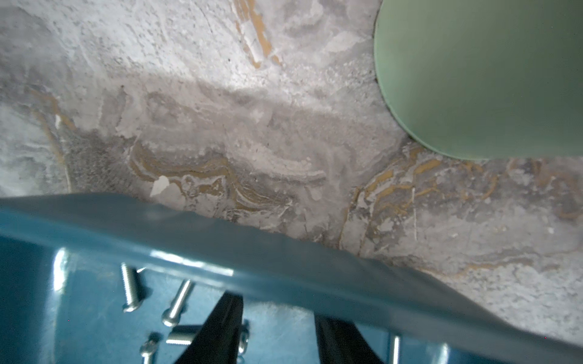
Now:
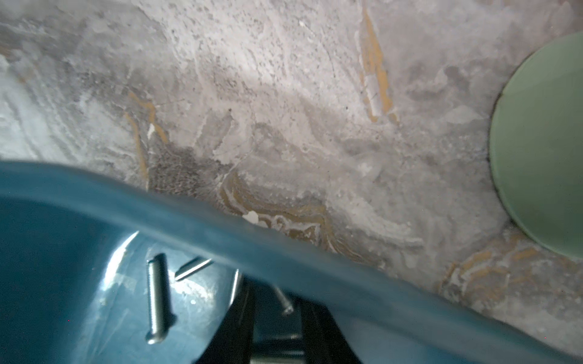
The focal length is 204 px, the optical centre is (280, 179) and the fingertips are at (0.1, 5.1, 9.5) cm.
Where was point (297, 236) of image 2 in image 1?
[207, 191]
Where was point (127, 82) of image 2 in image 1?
[27, 81]
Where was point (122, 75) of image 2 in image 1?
[20, 75]
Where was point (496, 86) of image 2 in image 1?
[373, 3]
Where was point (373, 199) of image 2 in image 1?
[270, 142]
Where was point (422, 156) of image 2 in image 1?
[310, 91]
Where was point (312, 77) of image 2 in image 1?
[191, 37]
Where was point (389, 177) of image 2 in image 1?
[281, 118]
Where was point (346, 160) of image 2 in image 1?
[238, 111]
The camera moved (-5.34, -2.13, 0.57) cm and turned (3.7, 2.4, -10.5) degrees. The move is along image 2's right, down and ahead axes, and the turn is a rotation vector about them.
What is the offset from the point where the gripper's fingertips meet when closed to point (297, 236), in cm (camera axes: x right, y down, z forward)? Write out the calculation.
In image 1: (207, 191)
Lens distortion: small
With the camera's turn undone = (207, 191) rotated by (-3.7, -2.4, 10.5) degrees = (195, 190)
Shift in x = 195 - 297 = -102 px
Pixels from centre = 195 - 280 = -85 px
Depth = (focal length × move right - pixels from centre × move ahead) / shift = (204 × (-5.34) - (-85) × 0.57) / (-102) = (-1089.36 - (-48.45)) / (-102) = -1040.91 / (-102) = 10.2 cm
Right of the camera ≈ 0.9 cm
Down from the camera ≈ 2.7 cm
From the fingertips = (right, down, depth) - fingertips = (0.9, 2.7, 10.2) - (0.1, 5.1, 9.5) = (0.8, -2.4, 0.7) cm
Would closing now pinch that exact spot? no
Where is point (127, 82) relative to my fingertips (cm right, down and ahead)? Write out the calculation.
In image 1: (27, 81)
Lens distortion: small
With the camera's turn undone = (27, 81) rotated by (-3.7, -2.4, 10.5) degrees = (36, 47)
Shift in x = 36 - 127 = -91 px
Pixels from centre = 36 - 280 = -244 px
Depth = (focal length × move right - pixels from centre × move ahead) / shift = (204 × (-5.34) - (-244) × 0.57) / (-91) = (-1089.36 - (-139.08)) / (-91) = -950.28 / (-91) = 10.4 cm
Right of the camera ≈ -7.7 cm
Down from the camera ≈ -4.7 cm
From the fingertips = (right, down, depth) - fingertips = (-7.7, -4.7, 10.4) - (0.1, 5.1, 9.5) = (-7.8, -9.8, 0.9) cm
Would closing now pinch that exact spot? no
